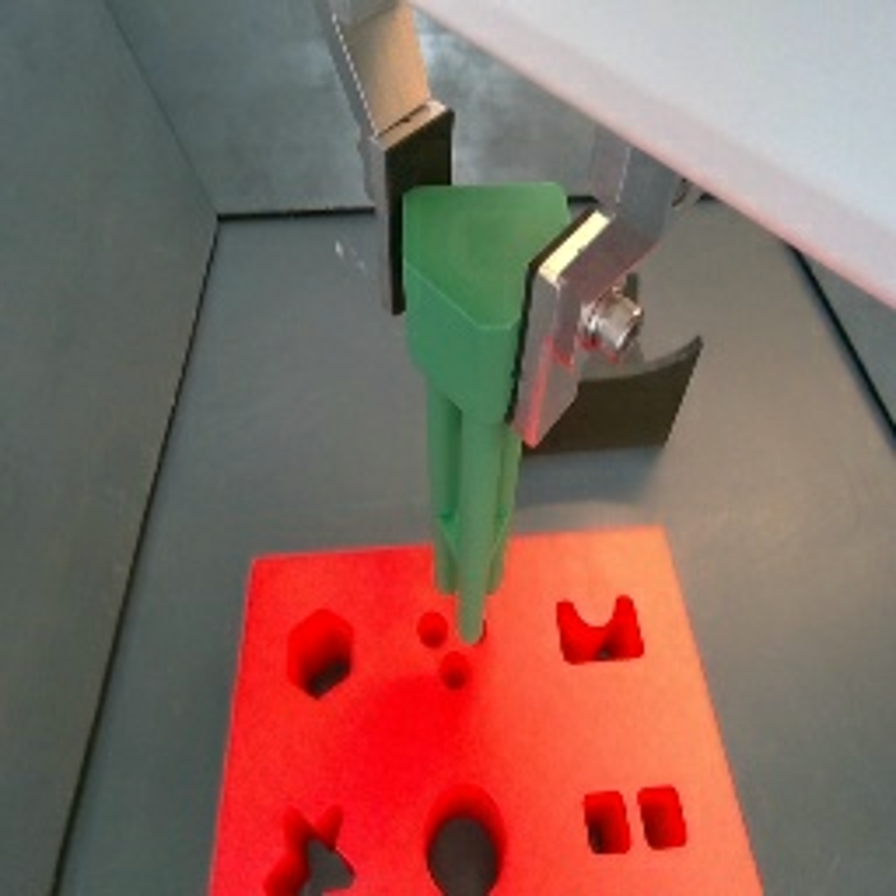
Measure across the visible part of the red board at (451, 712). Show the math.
Real size ≈ 22.6 cm
Edges: (236, 712), (712, 712)
Size in pixels = 712 - 236 = 476 px
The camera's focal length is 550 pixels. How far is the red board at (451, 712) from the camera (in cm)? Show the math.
Depth = focal length · real size / size in pixels = 550 · 22.6 / 476 = 26.1 cm
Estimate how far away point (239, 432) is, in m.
0.406
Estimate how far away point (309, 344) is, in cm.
44.9
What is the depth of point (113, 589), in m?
0.334
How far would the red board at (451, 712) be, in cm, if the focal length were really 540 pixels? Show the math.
Depth = focal length · real size / size in pixels = 540 · 22.6 / 476 = 25.6 cm
